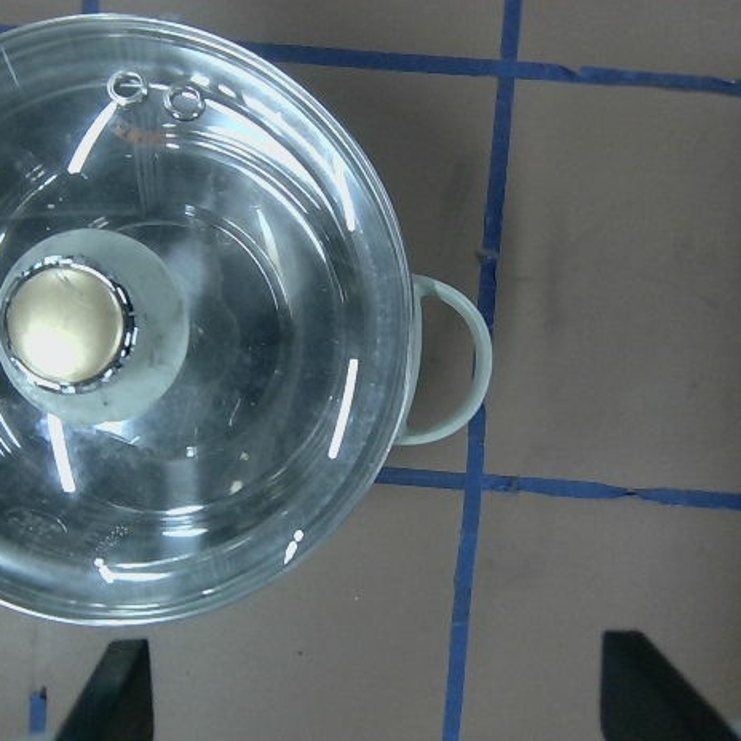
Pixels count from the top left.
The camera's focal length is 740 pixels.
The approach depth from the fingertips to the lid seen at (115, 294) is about 8.8 cm.
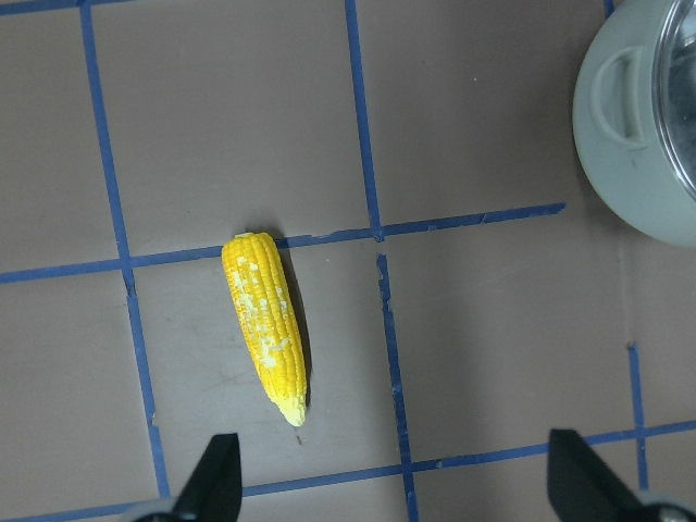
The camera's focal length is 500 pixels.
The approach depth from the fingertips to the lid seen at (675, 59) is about 23.3 cm.
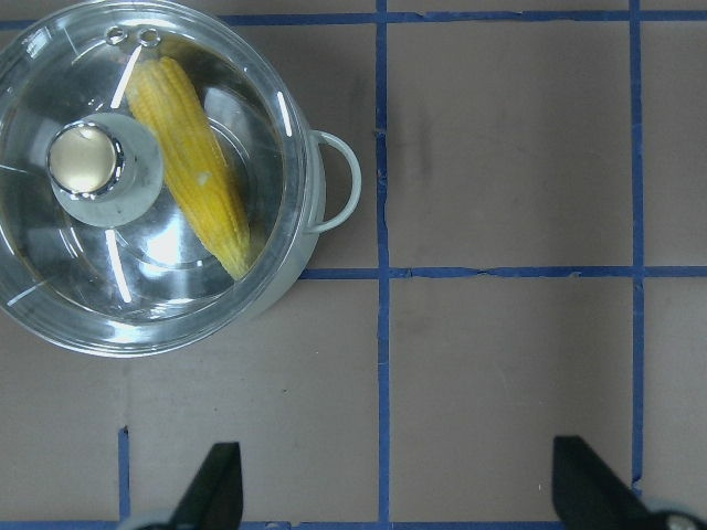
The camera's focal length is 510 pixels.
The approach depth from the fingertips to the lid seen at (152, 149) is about 16.3 cm.
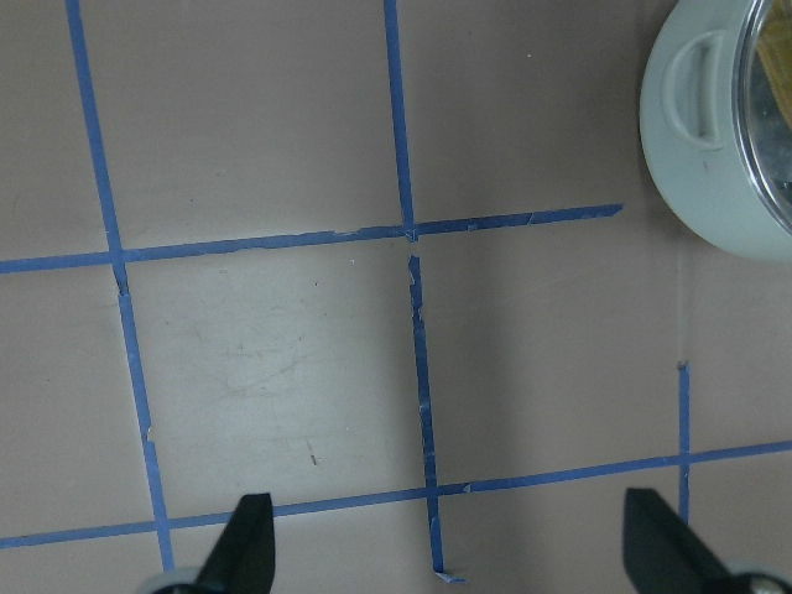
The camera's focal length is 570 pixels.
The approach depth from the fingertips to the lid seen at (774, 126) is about 31.2 cm.
